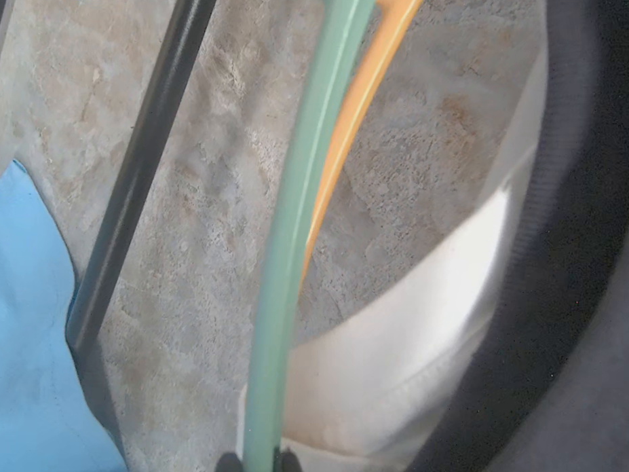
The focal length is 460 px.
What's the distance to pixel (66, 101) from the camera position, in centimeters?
27.8 cm

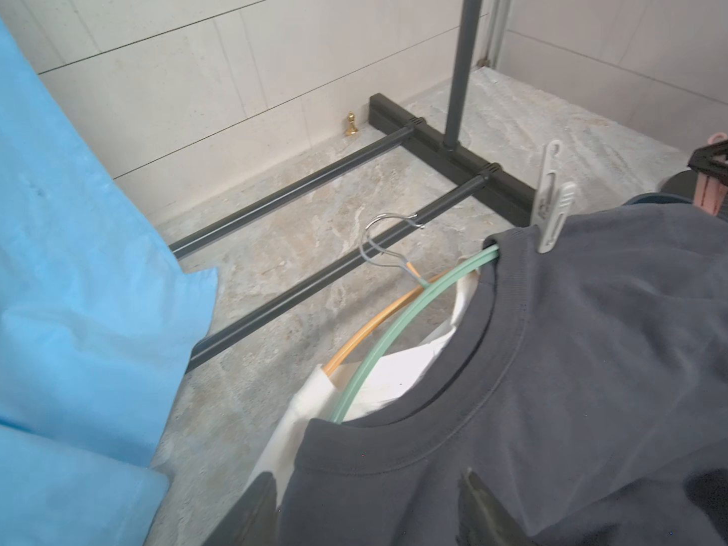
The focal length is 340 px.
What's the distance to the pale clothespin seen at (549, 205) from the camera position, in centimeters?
24.2 cm

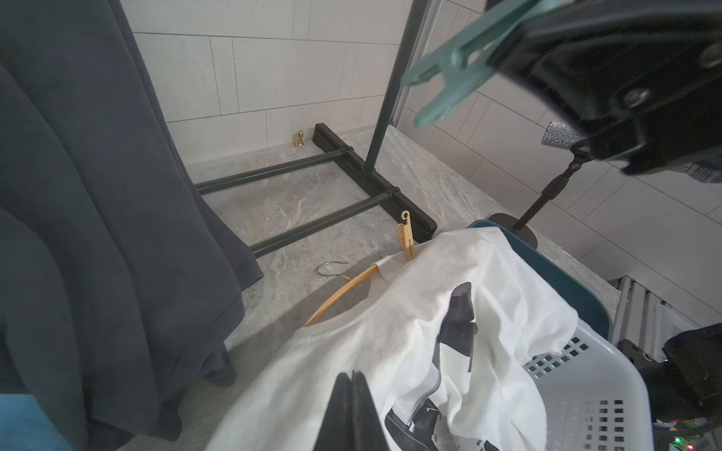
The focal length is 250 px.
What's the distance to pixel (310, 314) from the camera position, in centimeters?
34.7 cm

